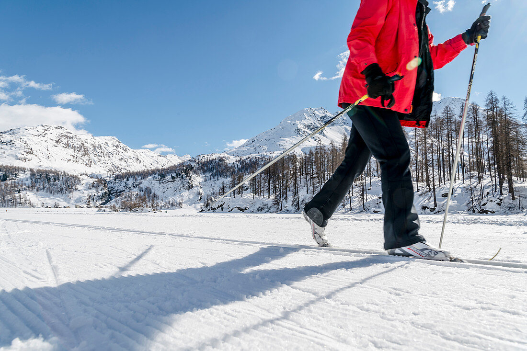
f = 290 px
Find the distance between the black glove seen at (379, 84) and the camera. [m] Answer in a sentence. It's about 1.21 m away.
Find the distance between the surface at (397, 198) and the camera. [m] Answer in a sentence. It's about 1.27 m away.
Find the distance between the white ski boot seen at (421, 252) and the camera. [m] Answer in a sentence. It's about 1.17 m away.
